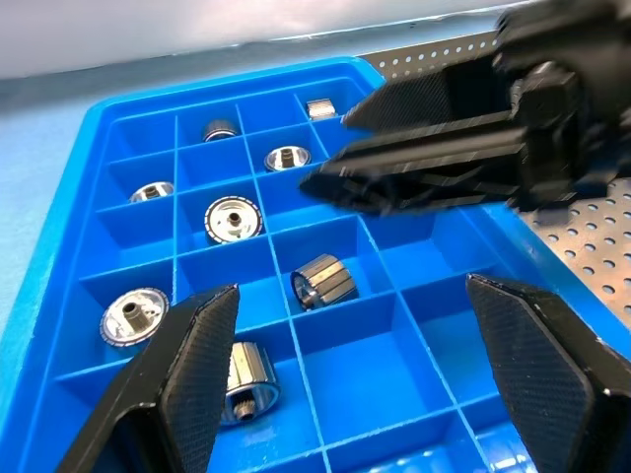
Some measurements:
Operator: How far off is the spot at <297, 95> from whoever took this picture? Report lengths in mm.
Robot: 348 mm
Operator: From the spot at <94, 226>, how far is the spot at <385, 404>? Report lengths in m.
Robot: 0.195 m
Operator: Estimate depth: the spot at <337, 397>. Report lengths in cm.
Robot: 18.9 cm
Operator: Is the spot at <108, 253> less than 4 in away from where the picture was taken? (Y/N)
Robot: N
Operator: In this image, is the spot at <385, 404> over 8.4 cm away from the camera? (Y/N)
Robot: Y
